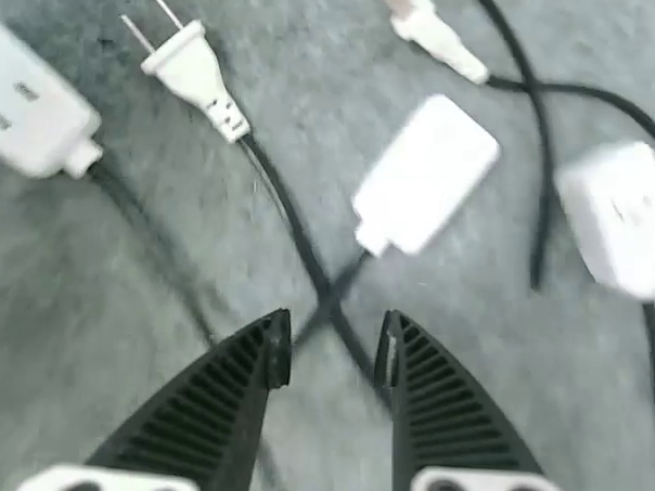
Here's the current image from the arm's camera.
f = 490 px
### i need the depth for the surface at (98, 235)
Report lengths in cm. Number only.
17.6

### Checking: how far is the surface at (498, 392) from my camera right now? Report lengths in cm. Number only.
20.0

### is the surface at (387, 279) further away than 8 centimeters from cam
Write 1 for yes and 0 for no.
1

